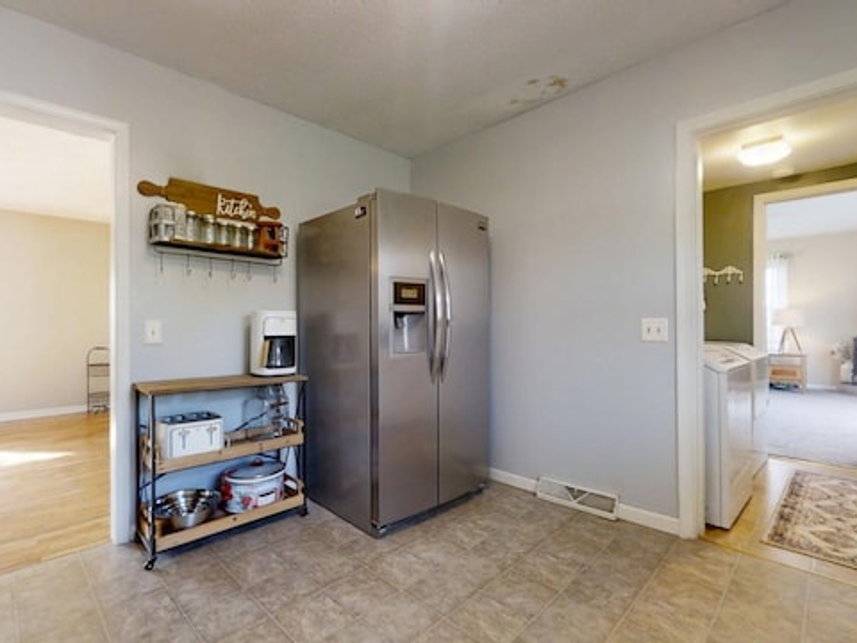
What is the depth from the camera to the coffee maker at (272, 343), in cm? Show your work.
Opposite edges: (272, 310), (272, 375)
Real size across the line of sight ≈ 36.9 cm
Size in the image = 375 − 310 = 65 px
Focal length ≈ 430 px
Depth = focal length × real size ÷ size in the image = 430 × 36.9 ÷ 65 = 244.1 cm
